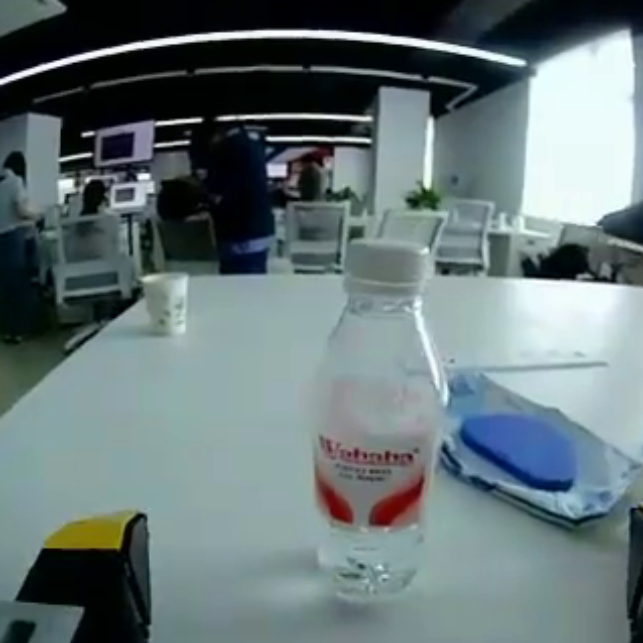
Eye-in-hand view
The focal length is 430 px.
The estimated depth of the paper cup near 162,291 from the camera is 22 in.
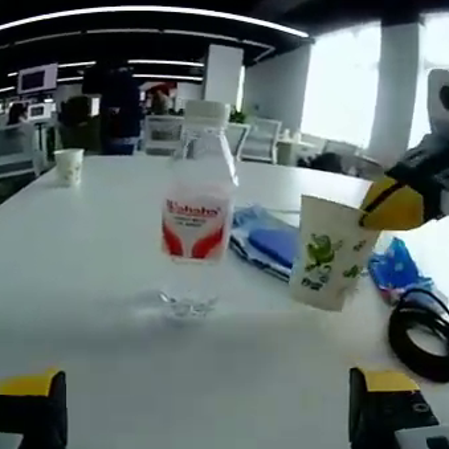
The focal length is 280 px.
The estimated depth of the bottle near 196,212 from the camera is 8 in.
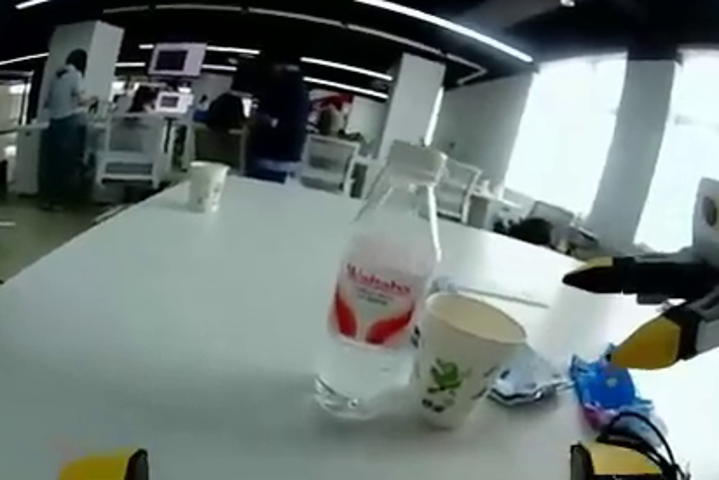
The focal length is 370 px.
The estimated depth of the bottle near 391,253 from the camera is 8 in.
